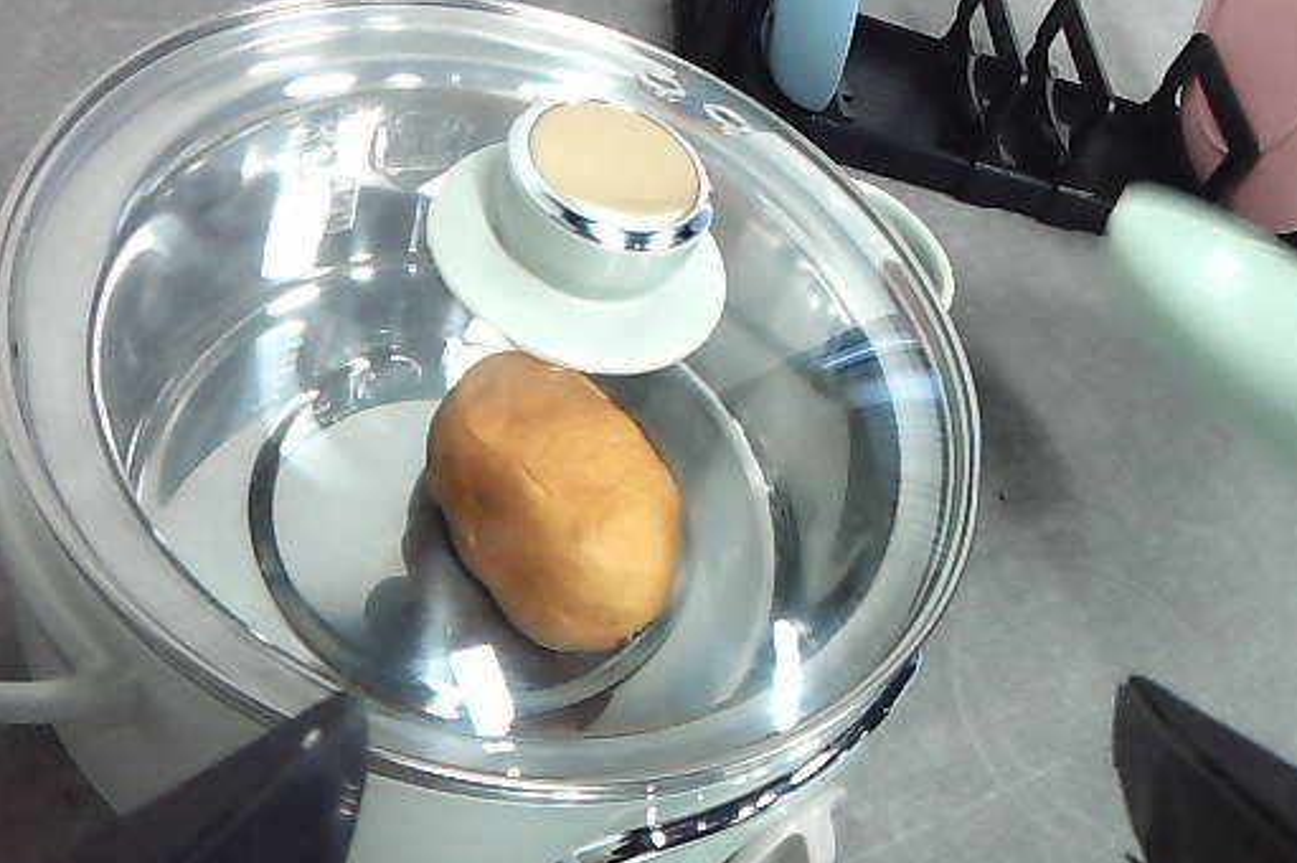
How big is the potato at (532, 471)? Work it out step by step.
Real span ≈ 8.7 cm
Endpoints: (460, 381), (651, 618)
Span in pixels = sqrt((651 - 460)^2 + (618 - 381)^2) = 304 px
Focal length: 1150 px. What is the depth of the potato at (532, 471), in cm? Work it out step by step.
Depth = focal length * real span / span in pixels = 1150 * 8.7 / 304 = 32.9 cm
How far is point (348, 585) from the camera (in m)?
0.347
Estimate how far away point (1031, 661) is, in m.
0.473
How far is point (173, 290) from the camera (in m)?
0.304
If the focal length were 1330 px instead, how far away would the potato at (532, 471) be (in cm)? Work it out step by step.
Depth = focal length * real span / span in pixels = 1330 * 8.7 / 304 = 38.1 cm
